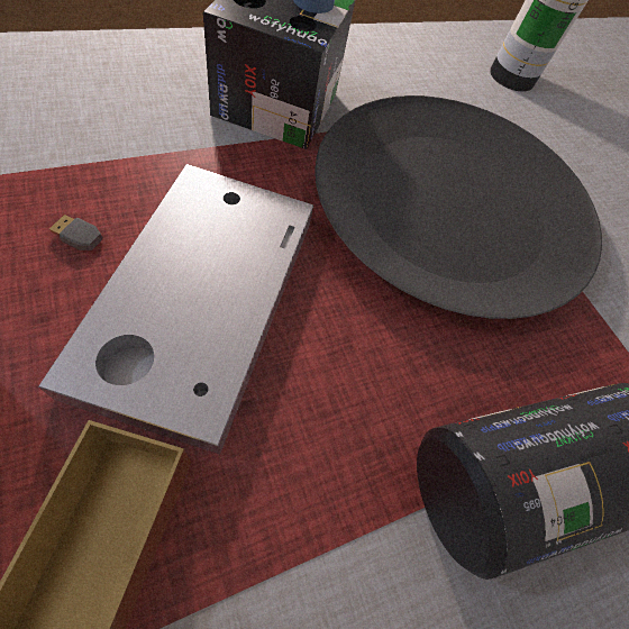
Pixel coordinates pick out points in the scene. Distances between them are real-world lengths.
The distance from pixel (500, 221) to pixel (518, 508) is 23.5 centimeters.
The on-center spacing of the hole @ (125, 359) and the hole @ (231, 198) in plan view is 12.7 centimeters.
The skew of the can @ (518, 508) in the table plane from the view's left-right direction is 14 deg.
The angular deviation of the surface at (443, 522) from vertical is 0 deg.
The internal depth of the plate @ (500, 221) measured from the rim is 1.4 centimeters.
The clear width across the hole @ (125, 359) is 2.8 centimeters.
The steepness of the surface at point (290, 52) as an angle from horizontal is 90 deg.
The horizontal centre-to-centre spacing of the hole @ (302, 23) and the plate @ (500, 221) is 15.2 centimeters.
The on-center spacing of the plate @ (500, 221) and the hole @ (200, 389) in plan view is 24.4 centimeters.
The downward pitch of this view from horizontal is 60 deg.
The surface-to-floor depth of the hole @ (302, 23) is 0.4 centimeters.
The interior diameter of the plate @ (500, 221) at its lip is 22.6 centimeters.
